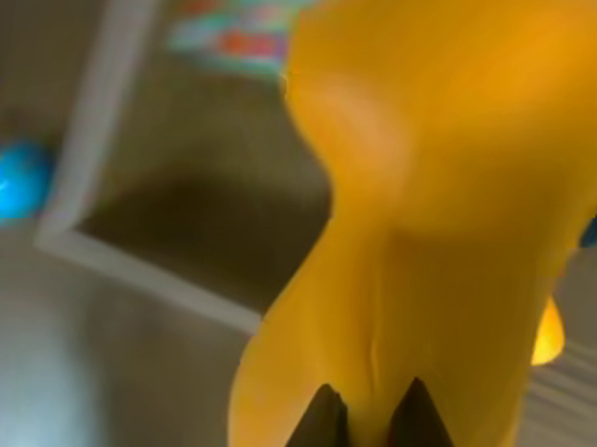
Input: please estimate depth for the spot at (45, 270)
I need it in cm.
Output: About 47.7 cm.
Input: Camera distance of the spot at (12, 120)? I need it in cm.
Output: About 51.4 cm.
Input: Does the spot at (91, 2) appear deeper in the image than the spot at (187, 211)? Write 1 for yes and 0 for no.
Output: 1
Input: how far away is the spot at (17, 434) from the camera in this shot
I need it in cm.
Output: About 46.9 cm.
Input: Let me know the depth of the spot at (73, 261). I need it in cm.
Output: About 46.5 cm.
